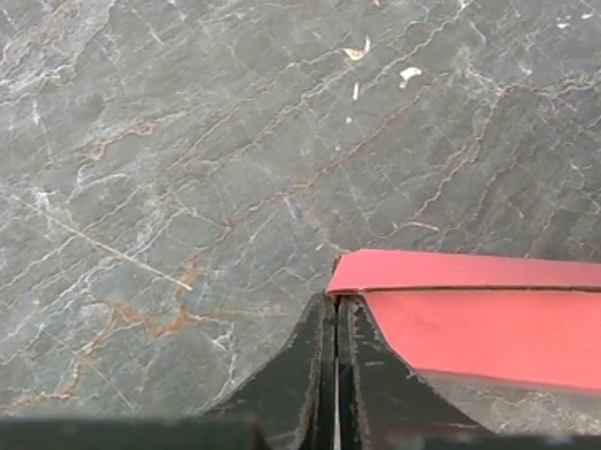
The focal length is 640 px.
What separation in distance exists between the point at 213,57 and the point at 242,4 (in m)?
0.03

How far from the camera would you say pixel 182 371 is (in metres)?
0.24

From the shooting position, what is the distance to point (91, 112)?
0.28 meters

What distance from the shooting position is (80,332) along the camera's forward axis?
0.825ft

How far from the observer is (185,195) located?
0.854 ft

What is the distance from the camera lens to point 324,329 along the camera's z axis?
0.12 metres

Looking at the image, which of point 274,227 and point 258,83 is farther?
point 258,83

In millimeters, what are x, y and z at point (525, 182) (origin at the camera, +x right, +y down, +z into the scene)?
(85, -16, 233)

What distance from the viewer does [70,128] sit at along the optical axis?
0.28 meters

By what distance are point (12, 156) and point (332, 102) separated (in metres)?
0.14

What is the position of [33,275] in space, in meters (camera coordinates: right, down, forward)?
(-0.107, 0.021, 0.263)

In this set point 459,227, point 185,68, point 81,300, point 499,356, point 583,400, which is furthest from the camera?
point 185,68

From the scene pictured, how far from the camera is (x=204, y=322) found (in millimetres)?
242

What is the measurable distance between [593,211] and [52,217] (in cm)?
21.4

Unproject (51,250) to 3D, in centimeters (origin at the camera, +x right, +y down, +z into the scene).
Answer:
(-10.1, 1.0, 26.5)

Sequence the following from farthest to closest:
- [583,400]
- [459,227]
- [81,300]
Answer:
[81,300]
[459,227]
[583,400]

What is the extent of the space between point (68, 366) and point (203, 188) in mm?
85

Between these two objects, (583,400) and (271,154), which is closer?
(583,400)

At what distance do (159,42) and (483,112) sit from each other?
0.14 meters

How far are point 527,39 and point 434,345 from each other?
16.7 cm

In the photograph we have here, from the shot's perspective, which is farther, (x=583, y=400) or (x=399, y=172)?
(x=399, y=172)

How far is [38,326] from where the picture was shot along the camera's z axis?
25.6cm

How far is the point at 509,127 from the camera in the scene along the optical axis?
24.1 centimetres
